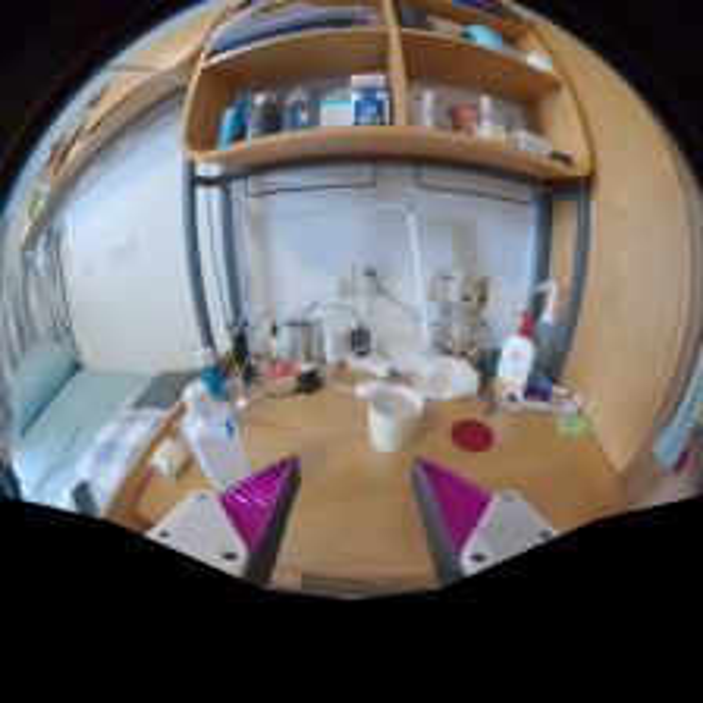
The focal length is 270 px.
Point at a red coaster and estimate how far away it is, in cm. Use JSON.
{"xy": [472, 434], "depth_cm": 45.2}
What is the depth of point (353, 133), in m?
0.323
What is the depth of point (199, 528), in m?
0.065
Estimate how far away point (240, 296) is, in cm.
70.7
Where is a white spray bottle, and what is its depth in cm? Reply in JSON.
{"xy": [544, 327], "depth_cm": 52.1}
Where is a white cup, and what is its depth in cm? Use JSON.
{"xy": [390, 431], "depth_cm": 40.5}
